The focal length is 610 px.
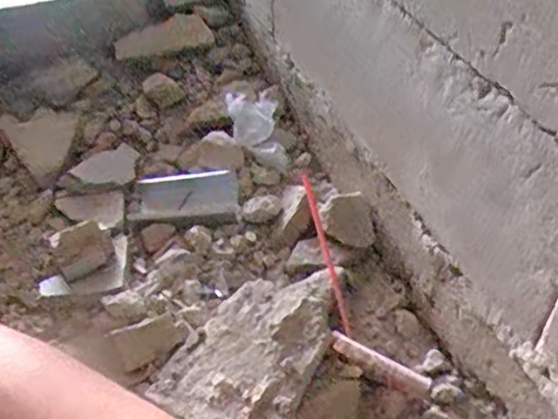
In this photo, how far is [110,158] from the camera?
2.979 feet

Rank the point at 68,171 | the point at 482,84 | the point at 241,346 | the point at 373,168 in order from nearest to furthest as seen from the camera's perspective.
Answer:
the point at 482,84
the point at 241,346
the point at 373,168
the point at 68,171

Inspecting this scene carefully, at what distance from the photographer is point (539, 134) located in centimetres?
43.6

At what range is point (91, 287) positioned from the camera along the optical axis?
740 millimetres

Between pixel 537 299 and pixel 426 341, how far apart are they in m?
0.230

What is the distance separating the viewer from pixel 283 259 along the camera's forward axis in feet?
2.571

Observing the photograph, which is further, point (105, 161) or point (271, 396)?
point (105, 161)

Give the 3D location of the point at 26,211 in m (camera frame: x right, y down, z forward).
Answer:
(-0.353, 0.003, 0.862)

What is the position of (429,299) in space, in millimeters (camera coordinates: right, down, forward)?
(172, 103, 690)

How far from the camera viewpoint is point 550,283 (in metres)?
0.475

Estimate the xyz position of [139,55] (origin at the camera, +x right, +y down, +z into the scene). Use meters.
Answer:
(-0.193, -0.212, 0.844)

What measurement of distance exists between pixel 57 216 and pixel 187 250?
8.95 inches

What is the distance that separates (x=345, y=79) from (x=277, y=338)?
32.0cm

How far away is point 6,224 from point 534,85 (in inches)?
28.57

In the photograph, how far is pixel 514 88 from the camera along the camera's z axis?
1.461ft

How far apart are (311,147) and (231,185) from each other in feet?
0.423

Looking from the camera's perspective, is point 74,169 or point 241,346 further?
point 74,169

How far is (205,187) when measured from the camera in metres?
0.861

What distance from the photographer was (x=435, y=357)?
675 millimetres

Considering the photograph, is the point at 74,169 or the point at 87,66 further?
the point at 74,169

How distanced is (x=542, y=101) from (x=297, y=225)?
16.39 inches

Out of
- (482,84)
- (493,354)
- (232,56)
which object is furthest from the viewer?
(232,56)

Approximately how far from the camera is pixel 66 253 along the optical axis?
0.762m
